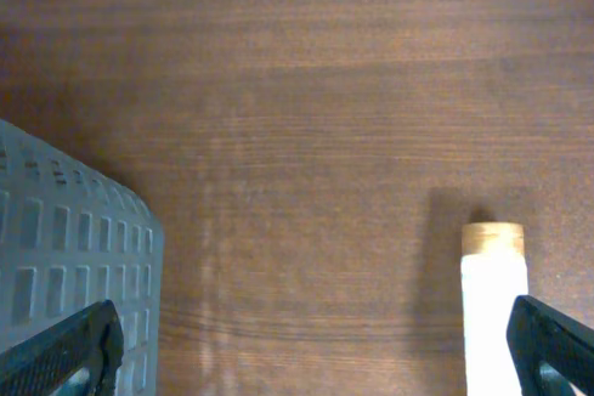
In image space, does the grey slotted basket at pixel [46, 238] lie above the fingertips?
yes
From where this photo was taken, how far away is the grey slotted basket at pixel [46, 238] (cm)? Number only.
22.0
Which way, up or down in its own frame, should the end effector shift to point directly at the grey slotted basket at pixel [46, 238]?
down
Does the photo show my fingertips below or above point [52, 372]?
above
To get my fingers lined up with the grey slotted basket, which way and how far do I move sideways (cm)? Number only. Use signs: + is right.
-15.2
